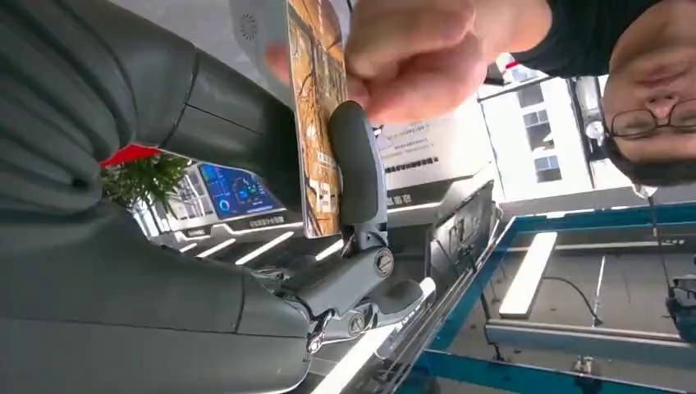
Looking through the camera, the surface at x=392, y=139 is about 5.93 metres away.
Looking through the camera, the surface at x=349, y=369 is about 2.58 metres away.
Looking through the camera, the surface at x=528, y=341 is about 2.29 metres away.
